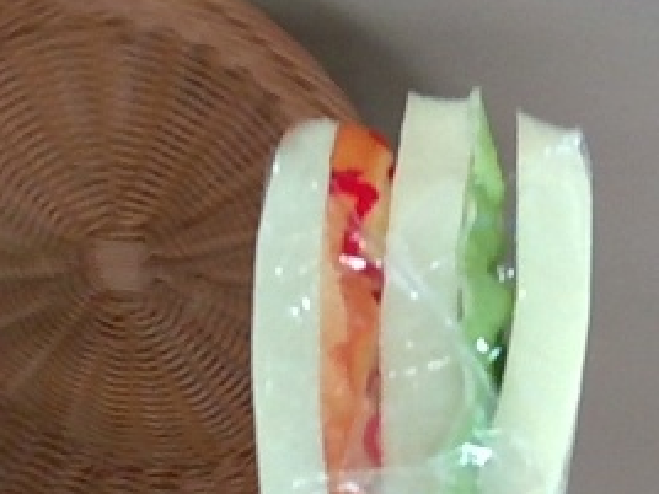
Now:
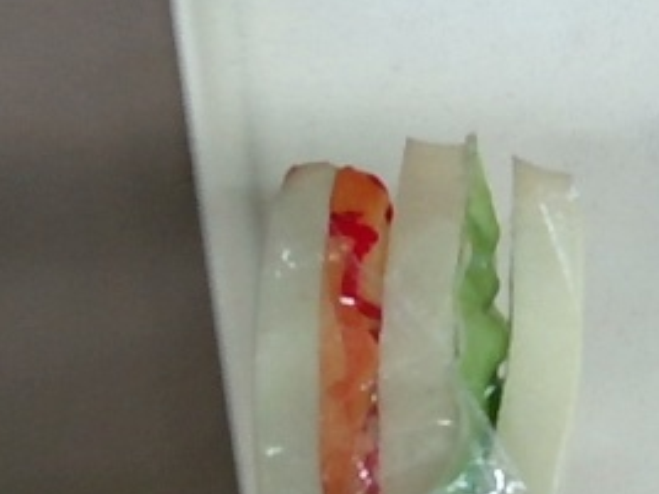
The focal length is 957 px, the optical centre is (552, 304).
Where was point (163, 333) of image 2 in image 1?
out of view
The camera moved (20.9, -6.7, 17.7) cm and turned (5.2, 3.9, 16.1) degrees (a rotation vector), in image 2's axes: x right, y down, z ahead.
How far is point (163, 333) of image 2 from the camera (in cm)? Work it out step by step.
In image 1: out of view, so can't triangulate
Depth by eye ≈ 25.2 cm
